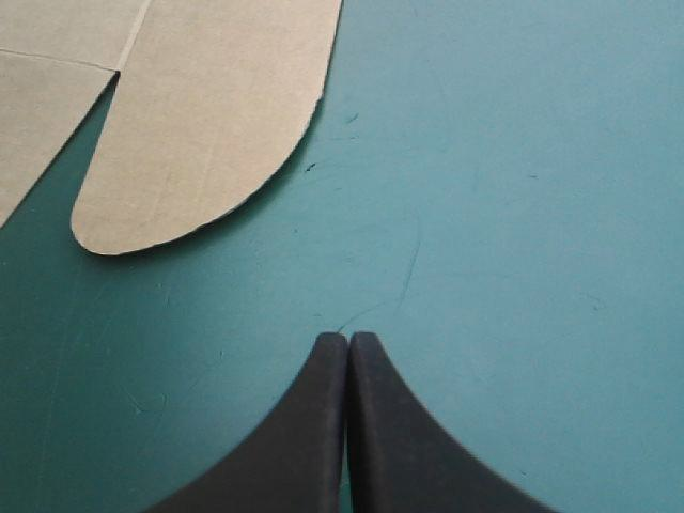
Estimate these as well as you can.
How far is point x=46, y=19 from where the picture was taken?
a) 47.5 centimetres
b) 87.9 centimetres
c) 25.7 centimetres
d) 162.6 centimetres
c

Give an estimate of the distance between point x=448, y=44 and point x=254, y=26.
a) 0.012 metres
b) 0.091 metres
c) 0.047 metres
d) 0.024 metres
b

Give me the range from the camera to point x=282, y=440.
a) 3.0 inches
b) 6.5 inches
a

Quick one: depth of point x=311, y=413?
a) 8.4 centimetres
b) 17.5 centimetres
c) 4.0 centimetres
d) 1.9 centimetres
a

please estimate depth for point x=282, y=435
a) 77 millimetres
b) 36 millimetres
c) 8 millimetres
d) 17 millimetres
a

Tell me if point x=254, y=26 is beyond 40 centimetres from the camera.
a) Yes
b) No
b

